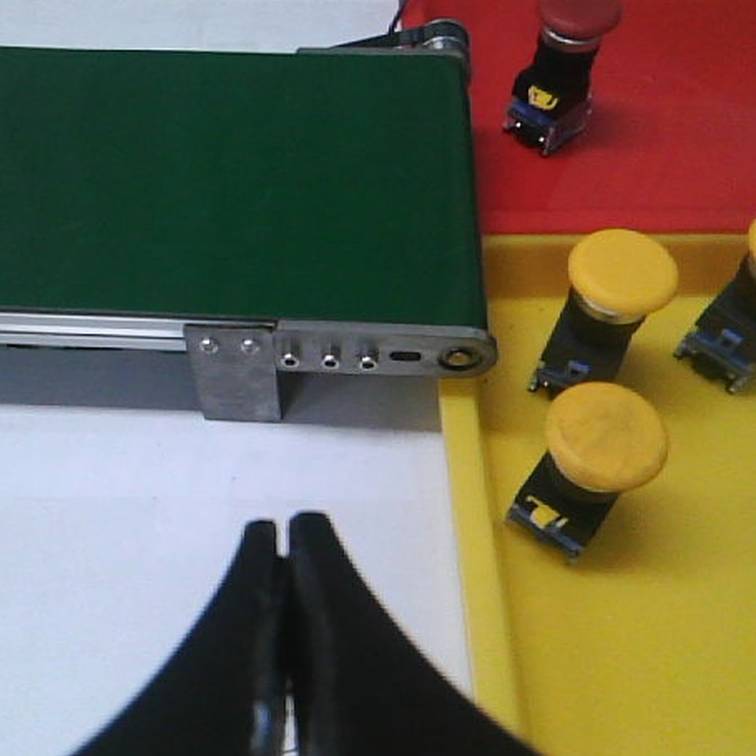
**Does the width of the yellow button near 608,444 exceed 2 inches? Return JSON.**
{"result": false}

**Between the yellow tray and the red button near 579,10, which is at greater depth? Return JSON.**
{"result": "red button"}

